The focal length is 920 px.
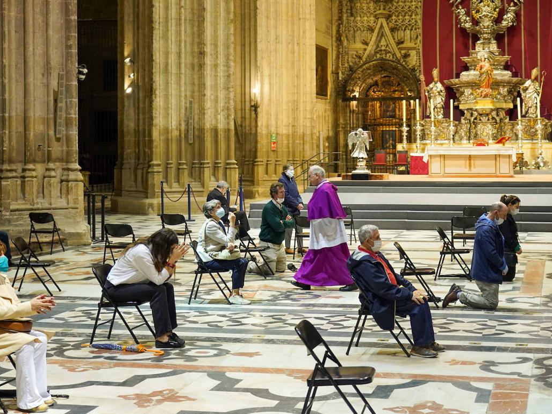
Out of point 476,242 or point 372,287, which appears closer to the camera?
point 372,287

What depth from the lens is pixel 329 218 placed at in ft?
38.5

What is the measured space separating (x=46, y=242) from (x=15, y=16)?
410cm

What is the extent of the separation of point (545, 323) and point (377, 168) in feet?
81.3

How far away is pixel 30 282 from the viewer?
12.5 m

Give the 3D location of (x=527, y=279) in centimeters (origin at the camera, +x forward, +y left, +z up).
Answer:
(1223, -333, -96)

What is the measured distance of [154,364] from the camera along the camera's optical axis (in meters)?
7.69

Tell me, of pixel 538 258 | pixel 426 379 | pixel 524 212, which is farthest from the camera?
pixel 524 212

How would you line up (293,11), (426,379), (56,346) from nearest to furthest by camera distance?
(426,379), (56,346), (293,11)

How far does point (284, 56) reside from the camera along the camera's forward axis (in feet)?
98.1

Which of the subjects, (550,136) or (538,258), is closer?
(538,258)

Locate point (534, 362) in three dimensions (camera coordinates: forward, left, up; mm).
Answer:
(7603, -2128, -1276)

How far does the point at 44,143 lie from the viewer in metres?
17.0

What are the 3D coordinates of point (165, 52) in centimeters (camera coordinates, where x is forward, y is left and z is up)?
(2414, 290, 403)

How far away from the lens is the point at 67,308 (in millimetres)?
10337

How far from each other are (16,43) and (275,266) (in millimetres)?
6894

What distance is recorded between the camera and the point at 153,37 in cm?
2389

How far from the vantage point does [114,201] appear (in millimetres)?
25208

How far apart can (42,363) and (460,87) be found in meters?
28.3

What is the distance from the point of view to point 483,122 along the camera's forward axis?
107ft

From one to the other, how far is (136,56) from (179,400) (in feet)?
62.8

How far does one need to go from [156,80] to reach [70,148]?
23.5 feet
